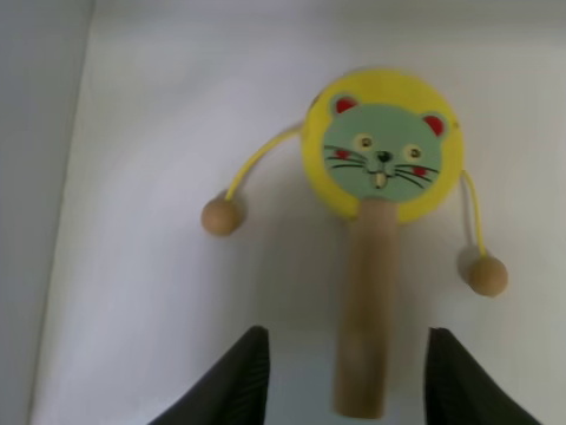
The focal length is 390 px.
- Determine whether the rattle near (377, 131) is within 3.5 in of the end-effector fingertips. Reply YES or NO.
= YES.
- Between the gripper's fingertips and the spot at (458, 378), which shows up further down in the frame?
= The spot at (458, 378).
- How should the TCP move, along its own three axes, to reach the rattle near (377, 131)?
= Right by 0.7 in / up by 1.5 in / forward by 1.9 in.
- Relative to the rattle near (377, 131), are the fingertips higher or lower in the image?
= Lower.
